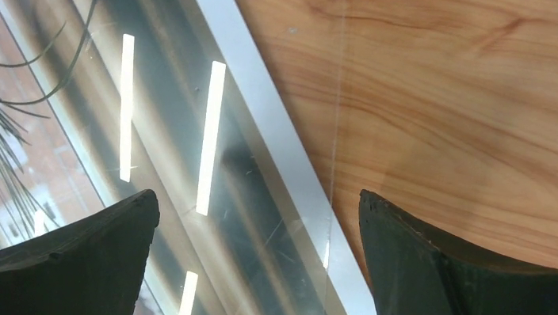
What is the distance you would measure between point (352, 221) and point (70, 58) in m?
0.176

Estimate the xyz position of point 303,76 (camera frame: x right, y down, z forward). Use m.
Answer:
(0.011, -0.037, 0.156)

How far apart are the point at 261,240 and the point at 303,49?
9.8 cm

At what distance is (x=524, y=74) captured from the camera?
13.3 cm

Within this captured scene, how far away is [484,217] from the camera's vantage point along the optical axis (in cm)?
15.0

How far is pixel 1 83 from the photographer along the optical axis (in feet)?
0.664

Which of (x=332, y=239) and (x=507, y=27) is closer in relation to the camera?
(x=507, y=27)

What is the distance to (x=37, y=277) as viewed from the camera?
0.235ft

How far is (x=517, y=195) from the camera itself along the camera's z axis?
145 millimetres

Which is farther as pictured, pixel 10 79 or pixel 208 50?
pixel 10 79

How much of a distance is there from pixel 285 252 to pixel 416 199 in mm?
70

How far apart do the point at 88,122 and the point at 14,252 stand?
12.9 centimetres

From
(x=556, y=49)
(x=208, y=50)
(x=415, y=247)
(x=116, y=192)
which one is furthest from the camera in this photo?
(x=116, y=192)

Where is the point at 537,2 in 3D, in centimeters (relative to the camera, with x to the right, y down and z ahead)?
(9.5, -5.7, 12.7)

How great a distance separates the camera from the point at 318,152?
0.162m

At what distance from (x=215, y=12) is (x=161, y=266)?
0.148 m

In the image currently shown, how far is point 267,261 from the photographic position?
182 millimetres

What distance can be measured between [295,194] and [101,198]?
0.121m

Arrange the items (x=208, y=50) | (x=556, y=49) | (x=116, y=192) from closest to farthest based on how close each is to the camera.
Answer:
(x=556, y=49), (x=208, y=50), (x=116, y=192)

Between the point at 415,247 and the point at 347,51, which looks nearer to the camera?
the point at 415,247

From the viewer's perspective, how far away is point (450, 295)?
7.1 centimetres

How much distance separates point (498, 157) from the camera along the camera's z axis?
0.469 feet

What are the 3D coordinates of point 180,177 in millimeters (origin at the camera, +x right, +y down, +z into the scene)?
(-54, 11, 184)
